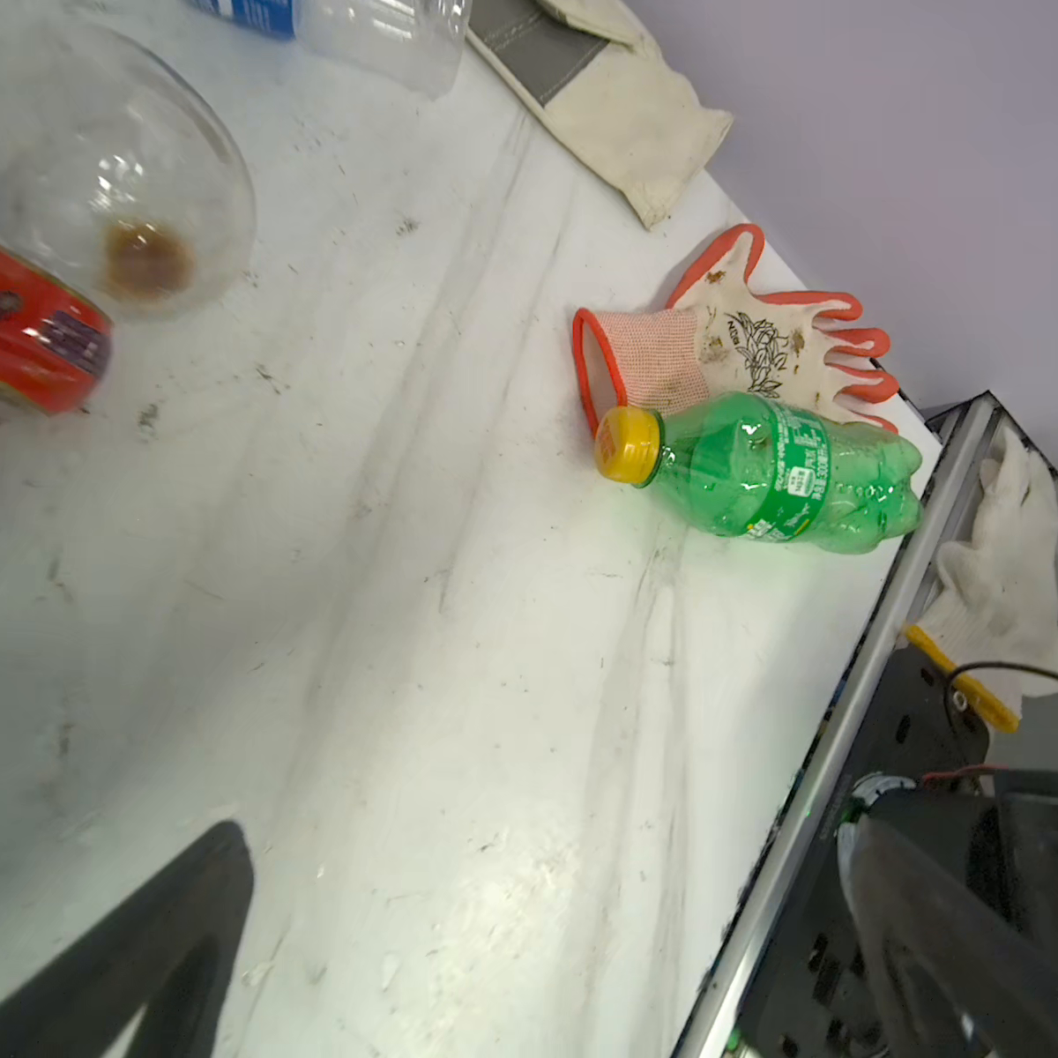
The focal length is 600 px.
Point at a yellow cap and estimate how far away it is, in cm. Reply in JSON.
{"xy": [627, 438], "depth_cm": 24.5}
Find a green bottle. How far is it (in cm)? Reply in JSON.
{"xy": [762, 472], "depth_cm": 25.1}
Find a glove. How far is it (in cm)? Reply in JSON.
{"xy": [991, 619], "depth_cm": 34.8}
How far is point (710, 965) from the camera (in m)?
0.24
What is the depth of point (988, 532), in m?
0.37
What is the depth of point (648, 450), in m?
0.25
